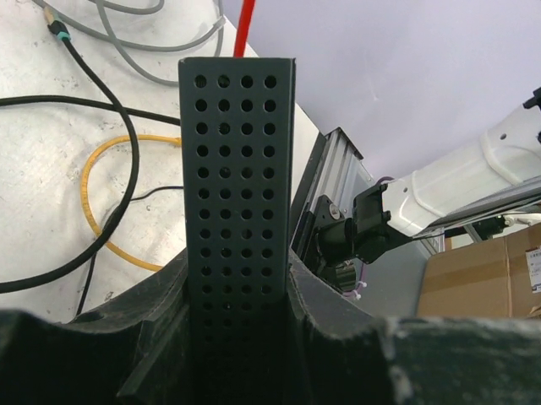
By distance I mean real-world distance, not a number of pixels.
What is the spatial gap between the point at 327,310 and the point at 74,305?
0.300m

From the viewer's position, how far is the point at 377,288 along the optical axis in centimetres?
69.5

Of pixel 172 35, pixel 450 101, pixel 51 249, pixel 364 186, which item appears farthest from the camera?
pixel 364 186

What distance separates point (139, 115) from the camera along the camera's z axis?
0.424 m

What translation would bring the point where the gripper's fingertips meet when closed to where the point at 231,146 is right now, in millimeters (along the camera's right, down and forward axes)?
(3, -32, -66)

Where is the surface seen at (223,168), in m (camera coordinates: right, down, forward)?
(-0.011, -0.008, 0.086)

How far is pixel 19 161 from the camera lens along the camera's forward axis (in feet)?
1.021

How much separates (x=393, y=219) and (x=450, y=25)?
357mm

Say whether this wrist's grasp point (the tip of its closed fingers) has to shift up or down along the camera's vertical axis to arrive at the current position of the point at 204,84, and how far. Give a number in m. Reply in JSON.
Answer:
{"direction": "up", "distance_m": 0.045}

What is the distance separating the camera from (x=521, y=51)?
59.2 centimetres

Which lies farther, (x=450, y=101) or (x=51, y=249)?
(x=450, y=101)

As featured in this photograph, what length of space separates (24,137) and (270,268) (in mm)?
329

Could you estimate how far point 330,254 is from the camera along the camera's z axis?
0.565 m

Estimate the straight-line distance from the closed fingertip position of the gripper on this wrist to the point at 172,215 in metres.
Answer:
0.281

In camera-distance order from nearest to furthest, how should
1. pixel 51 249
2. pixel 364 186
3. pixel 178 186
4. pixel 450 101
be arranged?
pixel 51 249
pixel 178 186
pixel 450 101
pixel 364 186

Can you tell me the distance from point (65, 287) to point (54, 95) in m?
0.189

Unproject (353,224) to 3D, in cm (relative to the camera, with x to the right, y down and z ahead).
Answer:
(12.0, 3.3, 53.5)

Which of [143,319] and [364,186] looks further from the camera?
[364,186]

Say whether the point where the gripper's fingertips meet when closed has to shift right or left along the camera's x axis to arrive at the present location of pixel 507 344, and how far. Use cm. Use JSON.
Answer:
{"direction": "right", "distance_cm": 3.3}

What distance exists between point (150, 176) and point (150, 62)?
0.165 meters

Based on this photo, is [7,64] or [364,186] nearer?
[7,64]

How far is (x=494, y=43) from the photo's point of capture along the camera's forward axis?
59.6cm

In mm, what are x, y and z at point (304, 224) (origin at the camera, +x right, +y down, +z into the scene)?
(54, 36, 587)

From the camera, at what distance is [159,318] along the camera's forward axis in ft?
0.232

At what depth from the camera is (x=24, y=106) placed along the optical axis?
13.06 inches

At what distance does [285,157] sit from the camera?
8.5cm

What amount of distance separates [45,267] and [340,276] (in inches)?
16.62
